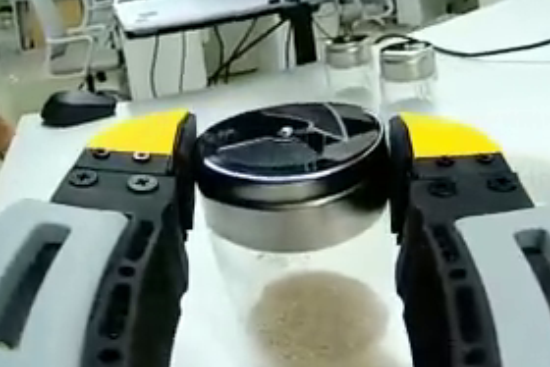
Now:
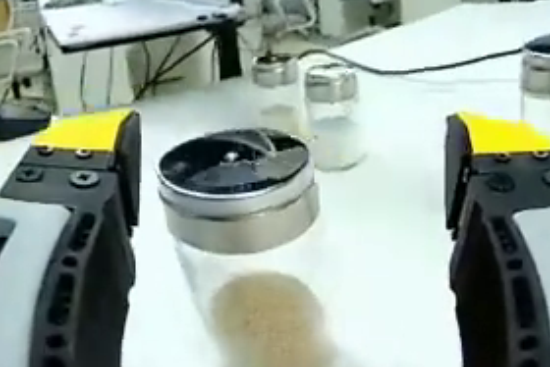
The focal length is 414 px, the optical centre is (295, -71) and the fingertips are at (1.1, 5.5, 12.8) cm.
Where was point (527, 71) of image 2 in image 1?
out of view
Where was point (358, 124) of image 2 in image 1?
[436, 105]
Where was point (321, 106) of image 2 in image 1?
[397, 86]
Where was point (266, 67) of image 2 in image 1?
[339, 47]
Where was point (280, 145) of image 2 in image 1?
[353, 129]
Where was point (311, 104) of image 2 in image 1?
[386, 84]
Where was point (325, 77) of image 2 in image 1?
[400, 55]
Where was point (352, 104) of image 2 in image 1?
[430, 83]
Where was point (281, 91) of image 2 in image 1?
[356, 72]
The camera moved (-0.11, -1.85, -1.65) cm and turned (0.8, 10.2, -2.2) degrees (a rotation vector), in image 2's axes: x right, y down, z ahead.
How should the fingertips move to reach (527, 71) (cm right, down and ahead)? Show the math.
Same point in image 1: out of view, so can't triangulate
Depth ≈ 19.1 cm
Right of the camera ≈ 12.7 cm
Down from the camera ≈ 7.8 cm
Offset = (right, down, depth) − fingertips = (12.7, 7.8, 19.1) − (1.1, 5.5, 12.8) = (11.6, 2.3, 6.3) cm
Would closing now pinch that exact spot? no
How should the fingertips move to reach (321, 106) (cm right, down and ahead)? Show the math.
Same point in image 1: (397, 86)
Lens distortion: too large to triangulate
Depth ≈ 31.8 cm
Right of the camera ≈ 2.1 cm
Down from the camera ≈ 14.6 cm
Offset = (right, down, depth) − fingertips = (2.1, 14.6, 31.8) − (1.1, 5.5, 12.8) = (1.0, 9.1, 19.0) cm
Would closing now pinch that exact spot? no
